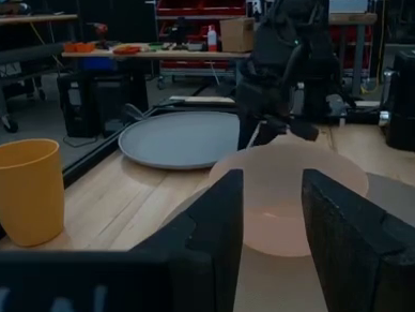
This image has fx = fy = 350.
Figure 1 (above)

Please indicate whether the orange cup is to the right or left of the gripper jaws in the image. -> left
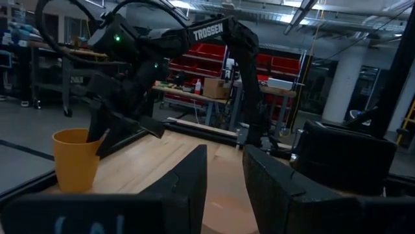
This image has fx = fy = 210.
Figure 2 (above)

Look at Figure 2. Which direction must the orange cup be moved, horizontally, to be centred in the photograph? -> right
